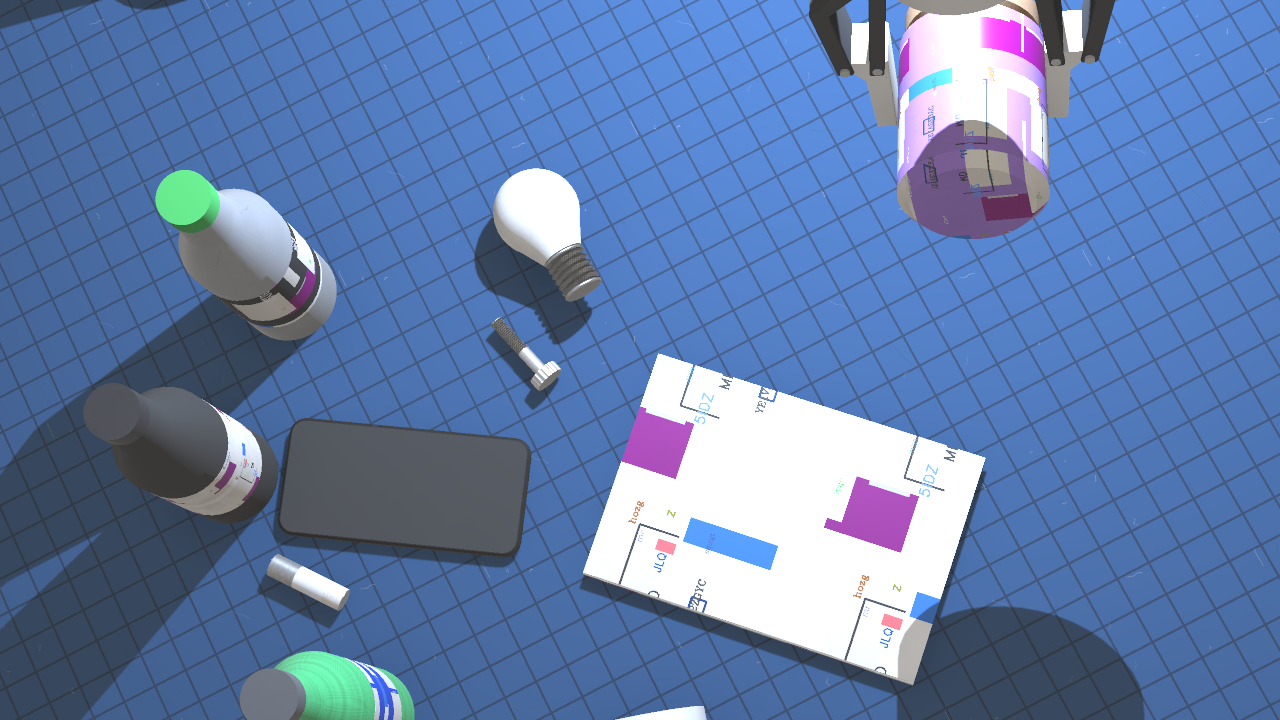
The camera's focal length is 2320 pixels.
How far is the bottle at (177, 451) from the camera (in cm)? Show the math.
Physical size ≈ 5.8 cm
Endpoints: (157, 495), (202, 399)
Size in the image = sqrt((202 - 157)^2 + (495 - 399)^2) = 106 px
Distance = focal length * physical size / size in the image = 2320 * 5.8 / 106 = 126.9 cm
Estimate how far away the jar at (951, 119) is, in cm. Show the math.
Physical size ≈ 6.9 cm
Endpoints: (898, 119), (1047, 119)
Size in the image = 1047 - 898 = 149 px
Distance = focal length * physical size / size in the image = 2320 * 6.9 / 149 = 107.4 cm
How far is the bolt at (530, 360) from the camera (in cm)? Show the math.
Physical size ≈ 5.3 cm
Endpoints: (493, 323), (551, 381)
Size in the image = sqrt((551 - 493)^2 + (381 - 323)^2) = 82 px
Distance = focal length * physical size / size in the image = 2320 * 5.3 / 82 = 150.0 cm
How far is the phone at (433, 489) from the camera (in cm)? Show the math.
Physical size ≈ 15.0 cm
Endpoints: (284, 474), (526, 499)
Size in the image = sqrt((526 - 284)^2 + (499 - 474)^2) = 243 px
Distance = focal length * physical size / size in the image = 2320 * 15.0 / 243 = 143.2 cm
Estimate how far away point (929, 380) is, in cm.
139.7
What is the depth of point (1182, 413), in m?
1.379
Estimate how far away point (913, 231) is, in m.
1.415
